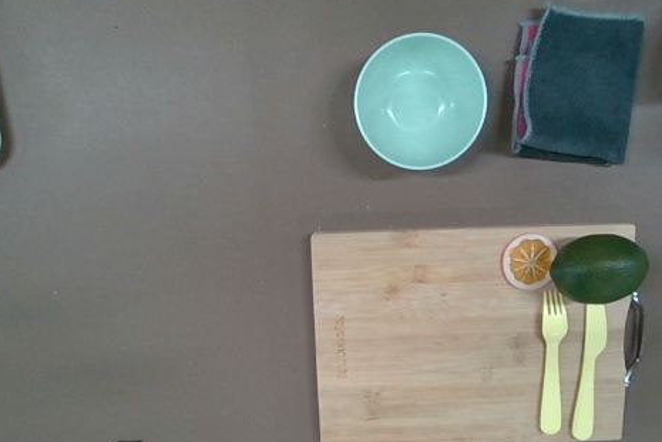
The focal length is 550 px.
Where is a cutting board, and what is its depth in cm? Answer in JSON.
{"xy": [429, 347], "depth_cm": 58.1}
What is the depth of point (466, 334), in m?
0.578
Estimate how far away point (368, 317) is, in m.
0.576
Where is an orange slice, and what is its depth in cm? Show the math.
Position in the image: (527, 255)
Edges: (529, 234), (529, 290)
Span in the image = 290 - 234 = 56 px
Real span ~ 5.7 cm
Depth = focal length * real span / span in the image = 550 * 5.7 / 56 = 56.0 cm
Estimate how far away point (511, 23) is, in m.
0.536
